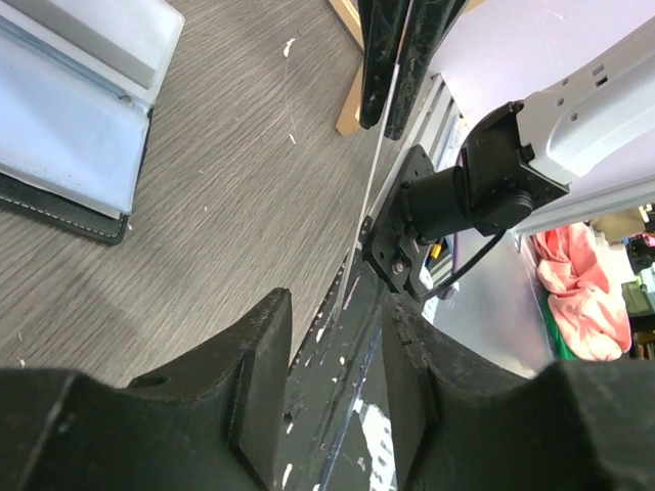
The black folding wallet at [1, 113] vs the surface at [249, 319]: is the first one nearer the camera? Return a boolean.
False

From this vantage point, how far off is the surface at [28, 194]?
0.189 m.

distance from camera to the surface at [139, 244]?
0.228 m.

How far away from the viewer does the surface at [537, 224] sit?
0.748 m.

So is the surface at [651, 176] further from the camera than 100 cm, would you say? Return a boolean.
False

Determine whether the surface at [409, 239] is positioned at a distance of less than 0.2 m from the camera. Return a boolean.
False

